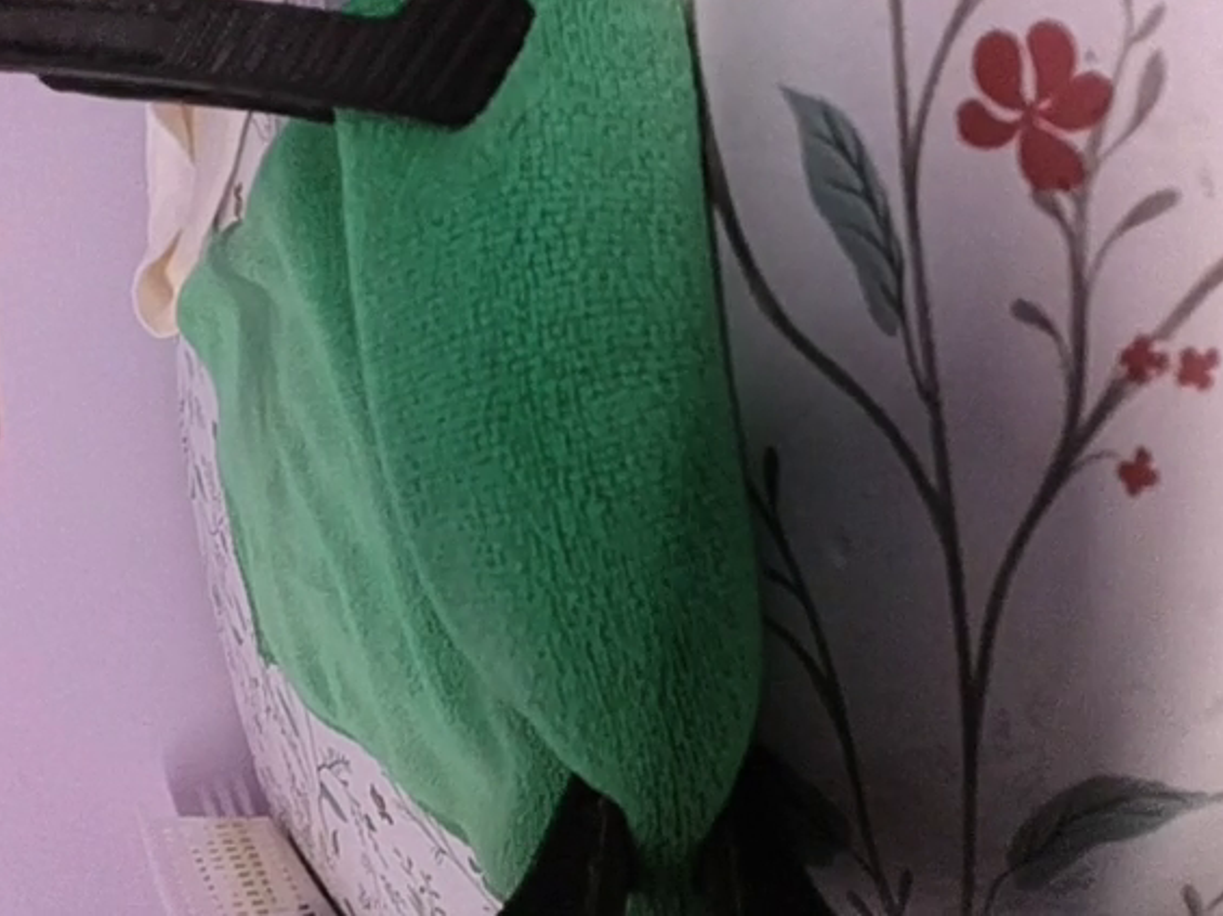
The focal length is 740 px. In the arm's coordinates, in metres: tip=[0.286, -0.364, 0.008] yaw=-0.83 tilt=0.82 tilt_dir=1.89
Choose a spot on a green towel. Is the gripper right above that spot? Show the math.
Green towel: at (457, 336)
Spot straight below the gripper: (700, 740)
Error right in the image ≈ -0.011 m
Error up in the image ≈ 0.059 m
Image right, in the arm's axes = (cos(yaw), sin(yaw)) = (cos(-0.83), sin(-0.83)) = (0.675, -0.738)
Image up, in the arm's axes = (-sin(yaw), cos(yaw)) = (0.738, 0.675)
Move = error right * image right + error up * image up = -0.011 * (0.675, -0.738) + 0.059 * (0.738, 0.675) = (0.036, 0.048) m
Goal = tip + move = (0.286, -0.364) + (0.036, 0.048) = (0.322, -0.316) m
Length of the move = sqrt(0.036^2 + 0.048^2) = 0.060 m
Lined up (within 0.02 m)? 0.060 >= 0.02, so no
